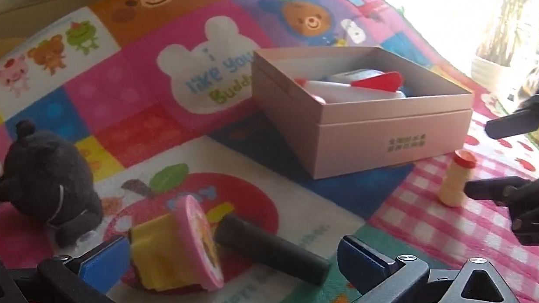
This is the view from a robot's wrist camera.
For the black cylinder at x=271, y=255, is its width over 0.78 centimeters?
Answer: yes
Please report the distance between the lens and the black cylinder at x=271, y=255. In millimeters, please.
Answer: 188 millimeters
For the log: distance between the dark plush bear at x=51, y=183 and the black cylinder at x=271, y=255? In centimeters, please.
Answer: 15.4 centimeters
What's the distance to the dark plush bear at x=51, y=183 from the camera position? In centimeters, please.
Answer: 20.1 centimeters
